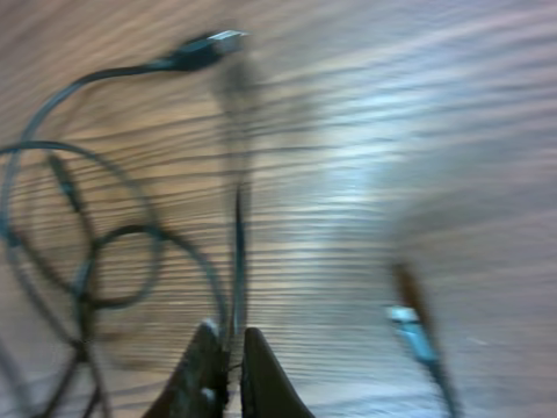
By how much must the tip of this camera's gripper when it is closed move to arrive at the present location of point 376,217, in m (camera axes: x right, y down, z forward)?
(0.057, -0.030, 0.095)

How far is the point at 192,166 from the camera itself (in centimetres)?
21.5

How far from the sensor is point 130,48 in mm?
221

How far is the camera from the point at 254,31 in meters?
0.199

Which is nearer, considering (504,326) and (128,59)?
(504,326)

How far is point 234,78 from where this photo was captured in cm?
20.4

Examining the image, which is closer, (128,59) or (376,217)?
(376,217)

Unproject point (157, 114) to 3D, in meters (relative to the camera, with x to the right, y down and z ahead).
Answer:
(-0.073, -0.057, 0.219)

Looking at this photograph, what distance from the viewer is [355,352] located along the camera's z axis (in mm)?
197

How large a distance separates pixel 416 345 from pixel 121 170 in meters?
0.192

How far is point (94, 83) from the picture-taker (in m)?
0.230

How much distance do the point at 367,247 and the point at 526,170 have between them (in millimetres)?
75

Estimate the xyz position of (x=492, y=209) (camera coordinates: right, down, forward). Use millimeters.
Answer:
(94, 0, 176)

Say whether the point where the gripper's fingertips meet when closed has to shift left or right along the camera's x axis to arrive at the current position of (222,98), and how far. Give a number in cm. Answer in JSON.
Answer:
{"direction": "left", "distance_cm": 2.2}

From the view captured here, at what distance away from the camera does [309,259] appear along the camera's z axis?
20.0cm

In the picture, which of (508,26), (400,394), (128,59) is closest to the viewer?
(508,26)

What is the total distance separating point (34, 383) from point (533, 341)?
0.317m

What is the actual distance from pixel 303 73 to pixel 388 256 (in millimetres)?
100

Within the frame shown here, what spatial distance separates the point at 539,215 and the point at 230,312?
0.512 ft

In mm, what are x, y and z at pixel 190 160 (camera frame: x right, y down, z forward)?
(-51, -28, 215)

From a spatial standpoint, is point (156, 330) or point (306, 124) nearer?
point (306, 124)

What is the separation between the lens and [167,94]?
0.216 meters

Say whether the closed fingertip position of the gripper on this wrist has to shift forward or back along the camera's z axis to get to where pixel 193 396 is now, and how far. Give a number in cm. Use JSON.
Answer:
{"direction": "back", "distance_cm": 3.4}

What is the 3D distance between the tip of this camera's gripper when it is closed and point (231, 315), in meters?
0.125

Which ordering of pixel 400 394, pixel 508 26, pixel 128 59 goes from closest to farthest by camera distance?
pixel 508 26, pixel 400 394, pixel 128 59

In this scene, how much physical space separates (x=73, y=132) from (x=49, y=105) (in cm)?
2.9

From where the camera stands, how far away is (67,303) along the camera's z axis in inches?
9.84
